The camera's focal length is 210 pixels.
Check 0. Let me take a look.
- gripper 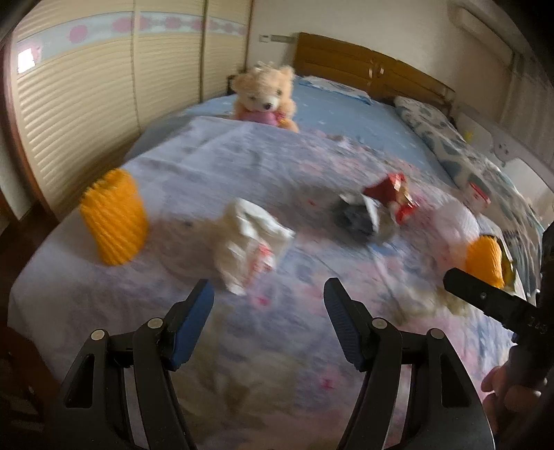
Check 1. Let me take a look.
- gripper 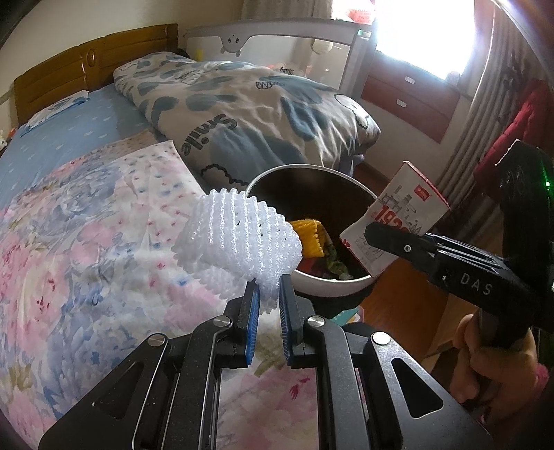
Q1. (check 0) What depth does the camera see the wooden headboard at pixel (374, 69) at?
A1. It's 149.4 cm away.

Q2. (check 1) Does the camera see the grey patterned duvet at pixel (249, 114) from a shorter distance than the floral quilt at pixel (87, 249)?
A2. nope

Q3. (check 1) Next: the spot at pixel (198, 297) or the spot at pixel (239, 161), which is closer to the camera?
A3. The nearer one is the spot at pixel (198, 297).

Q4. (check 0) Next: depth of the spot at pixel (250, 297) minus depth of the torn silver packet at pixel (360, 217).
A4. Something like -5.0 cm.

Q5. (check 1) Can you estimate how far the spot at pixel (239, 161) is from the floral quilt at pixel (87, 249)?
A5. 30.8 cm

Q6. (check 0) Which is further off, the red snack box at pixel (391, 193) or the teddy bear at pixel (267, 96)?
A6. The teddy bear is farther.

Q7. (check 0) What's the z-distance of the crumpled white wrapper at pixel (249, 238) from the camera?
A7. About 15.4 cm.

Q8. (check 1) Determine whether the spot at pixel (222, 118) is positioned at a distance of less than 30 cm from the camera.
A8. nope

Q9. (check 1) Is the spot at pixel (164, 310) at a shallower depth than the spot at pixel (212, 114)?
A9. yep

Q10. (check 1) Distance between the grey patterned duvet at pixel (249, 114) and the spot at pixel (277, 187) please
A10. Estimated: 24.8 cm.

